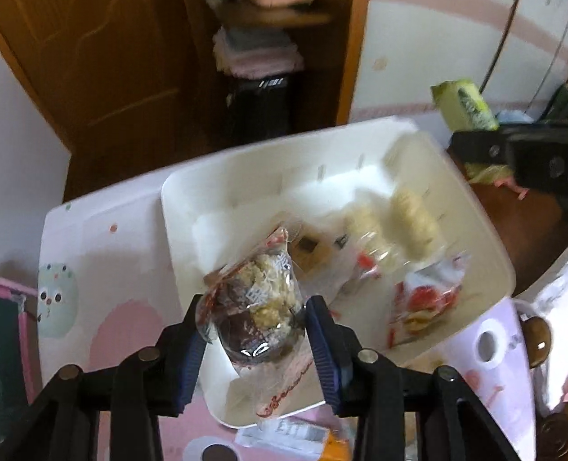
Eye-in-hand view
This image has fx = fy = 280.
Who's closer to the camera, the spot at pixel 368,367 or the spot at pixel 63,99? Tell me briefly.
The spot at pixel 368,367, by the look of it.
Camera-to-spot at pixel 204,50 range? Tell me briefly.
Roughly 1015mm.
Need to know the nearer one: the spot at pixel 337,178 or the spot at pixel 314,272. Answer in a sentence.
The spot at pixel 314,272 is the nearer one.
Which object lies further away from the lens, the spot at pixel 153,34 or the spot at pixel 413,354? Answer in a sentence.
That's the spot at pixel 153,34.
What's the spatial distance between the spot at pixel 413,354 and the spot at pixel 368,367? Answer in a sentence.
That's roughly 167mm.
